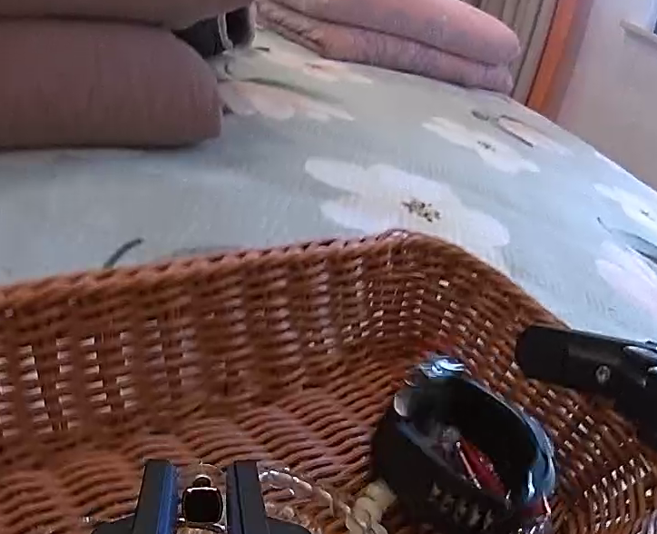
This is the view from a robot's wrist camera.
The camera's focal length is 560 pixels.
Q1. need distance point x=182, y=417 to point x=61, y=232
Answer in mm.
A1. 171 mm

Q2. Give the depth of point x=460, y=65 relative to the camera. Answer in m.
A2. 1.298 m

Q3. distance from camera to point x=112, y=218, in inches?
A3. 13.5 in

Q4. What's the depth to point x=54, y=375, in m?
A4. 0.170 m

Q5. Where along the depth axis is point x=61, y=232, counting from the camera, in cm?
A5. 31.2 cm

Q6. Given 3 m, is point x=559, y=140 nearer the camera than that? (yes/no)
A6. Yes

